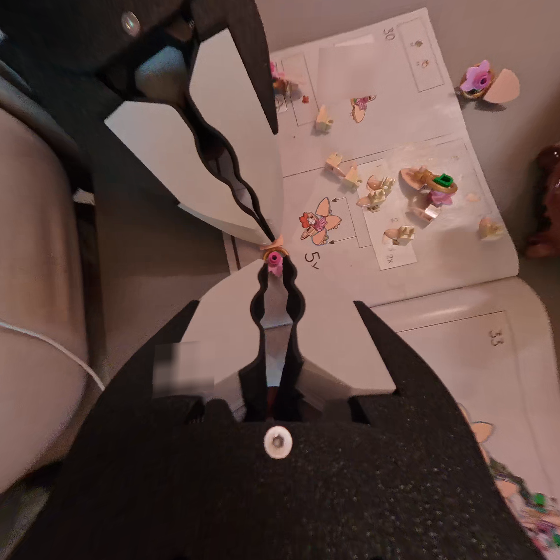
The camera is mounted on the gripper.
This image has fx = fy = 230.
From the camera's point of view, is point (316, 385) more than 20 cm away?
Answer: No.
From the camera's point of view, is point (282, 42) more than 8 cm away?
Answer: Yes.
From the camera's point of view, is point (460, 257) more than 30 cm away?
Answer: No.
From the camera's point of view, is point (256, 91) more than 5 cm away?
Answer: Yes.
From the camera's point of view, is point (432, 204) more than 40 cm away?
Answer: No.
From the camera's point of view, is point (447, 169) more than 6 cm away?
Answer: Yes.
